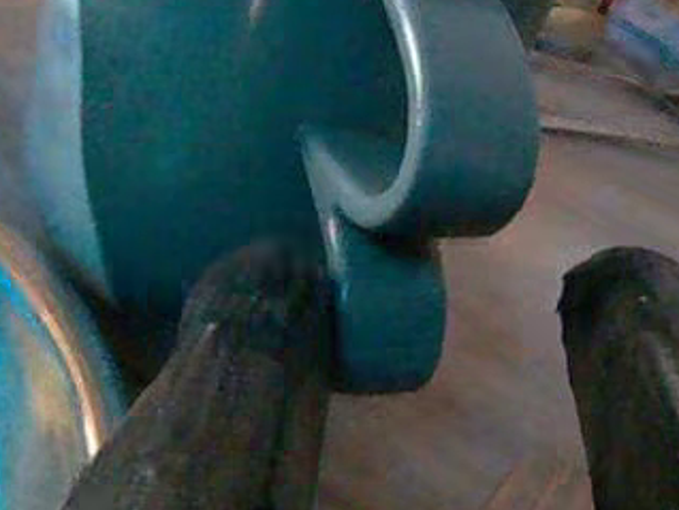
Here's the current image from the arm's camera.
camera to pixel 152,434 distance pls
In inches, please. ~2.7 inches
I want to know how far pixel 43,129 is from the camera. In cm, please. ~13.7 centimetres
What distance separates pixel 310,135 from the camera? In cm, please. ~10.8 centimetres
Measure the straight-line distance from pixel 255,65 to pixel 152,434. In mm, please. ~54 millimetres
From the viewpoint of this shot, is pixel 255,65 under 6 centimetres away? no
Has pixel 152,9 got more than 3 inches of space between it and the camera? yes
